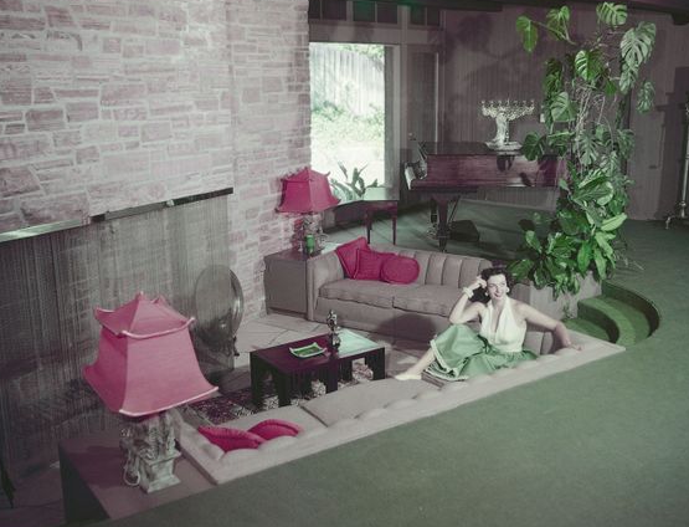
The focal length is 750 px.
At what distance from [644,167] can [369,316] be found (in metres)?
5.23

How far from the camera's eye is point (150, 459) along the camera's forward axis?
11.5 feet

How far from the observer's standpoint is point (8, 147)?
473 centimetres

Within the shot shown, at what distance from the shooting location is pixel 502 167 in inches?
337

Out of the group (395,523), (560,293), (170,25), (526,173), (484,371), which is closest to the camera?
(395,523)

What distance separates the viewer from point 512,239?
965 centimetres

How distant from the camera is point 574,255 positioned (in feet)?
22.4

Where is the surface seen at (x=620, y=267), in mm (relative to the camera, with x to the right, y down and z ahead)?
(2858, 45, 7660)

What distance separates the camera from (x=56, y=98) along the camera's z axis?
500cm

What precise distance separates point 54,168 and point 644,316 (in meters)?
5.11

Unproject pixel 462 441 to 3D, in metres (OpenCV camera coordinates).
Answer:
(0.61, 0.91, 3.85)

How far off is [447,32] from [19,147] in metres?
8.34

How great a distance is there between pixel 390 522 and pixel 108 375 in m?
1.36

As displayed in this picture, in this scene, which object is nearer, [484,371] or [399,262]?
[484,371]

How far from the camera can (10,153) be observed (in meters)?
4.75

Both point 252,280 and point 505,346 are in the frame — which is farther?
point 252,280

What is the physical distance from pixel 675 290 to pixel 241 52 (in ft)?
15.2

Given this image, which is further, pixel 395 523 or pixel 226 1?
pixel 226 1

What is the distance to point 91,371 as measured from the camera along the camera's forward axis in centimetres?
344

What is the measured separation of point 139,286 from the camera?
588 centimetres

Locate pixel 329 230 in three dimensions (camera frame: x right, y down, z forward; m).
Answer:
(-0.21, -0.46, 10.41)

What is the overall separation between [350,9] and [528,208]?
12.9ft

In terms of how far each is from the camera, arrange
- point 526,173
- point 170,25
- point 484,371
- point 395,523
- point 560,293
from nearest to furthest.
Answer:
point 395,523, point 484,371, point 170,25, point 560,293, point 526,173
